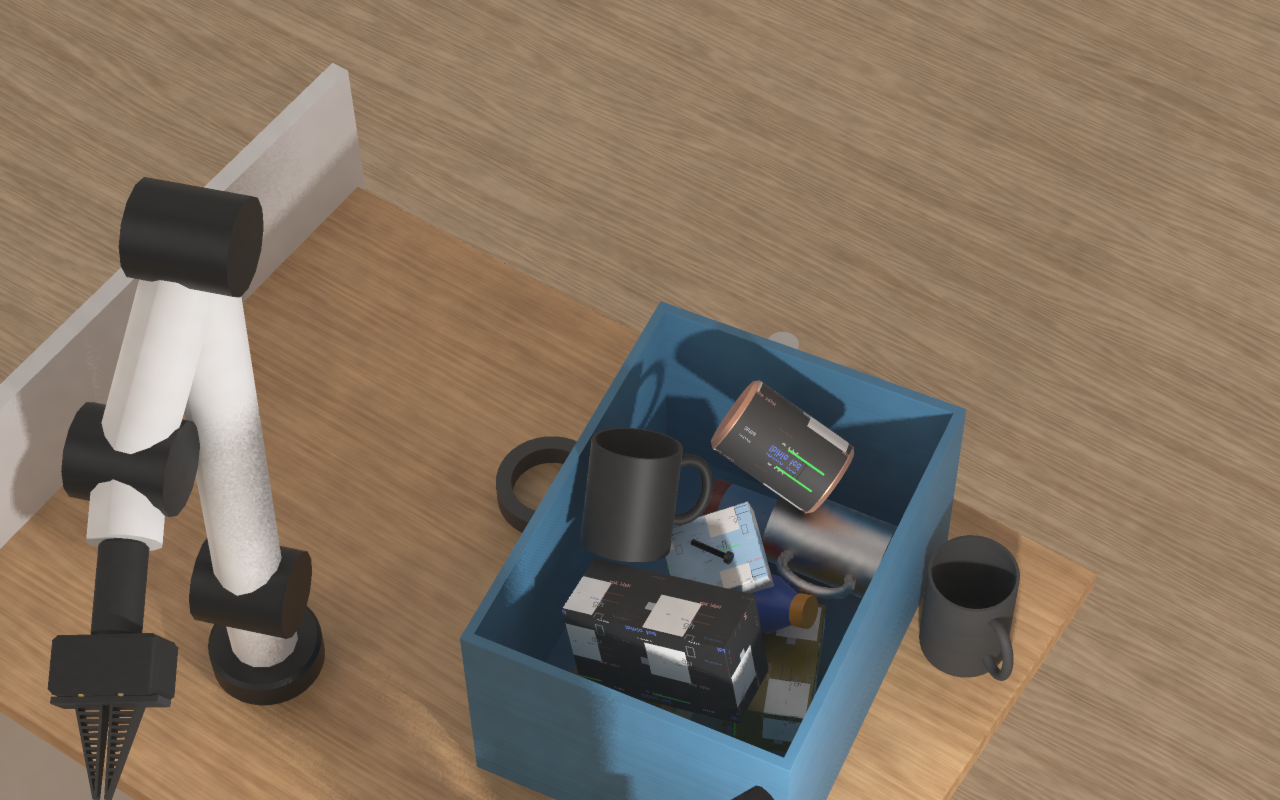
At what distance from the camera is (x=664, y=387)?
2.45 metres

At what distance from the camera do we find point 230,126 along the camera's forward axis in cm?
405.3

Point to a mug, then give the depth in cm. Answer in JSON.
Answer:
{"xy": [972, 586], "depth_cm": 240.2}

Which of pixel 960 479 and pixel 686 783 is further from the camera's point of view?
pixel 960 479

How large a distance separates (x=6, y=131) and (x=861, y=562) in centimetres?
219.2

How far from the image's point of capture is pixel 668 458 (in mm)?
2226

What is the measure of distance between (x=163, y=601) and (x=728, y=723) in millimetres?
557

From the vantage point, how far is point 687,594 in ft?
7.27

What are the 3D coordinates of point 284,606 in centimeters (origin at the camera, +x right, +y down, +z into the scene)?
(-31.2, 18.1, 226.5)

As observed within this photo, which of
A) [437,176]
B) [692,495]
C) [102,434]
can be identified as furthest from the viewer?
[437,176]

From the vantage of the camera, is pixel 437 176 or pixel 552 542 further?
pixel 437 176

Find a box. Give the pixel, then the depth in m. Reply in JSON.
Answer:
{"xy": [667, 639], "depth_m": 2.187}

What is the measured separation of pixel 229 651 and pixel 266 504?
0.23m

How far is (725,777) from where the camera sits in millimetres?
2135

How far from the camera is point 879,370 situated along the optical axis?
3.74 metres

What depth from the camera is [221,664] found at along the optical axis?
2361mm

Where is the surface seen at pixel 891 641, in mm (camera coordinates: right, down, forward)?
(229, 220, 2348)

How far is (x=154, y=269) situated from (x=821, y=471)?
0.63 m

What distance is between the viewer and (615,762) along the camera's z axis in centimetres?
220.4
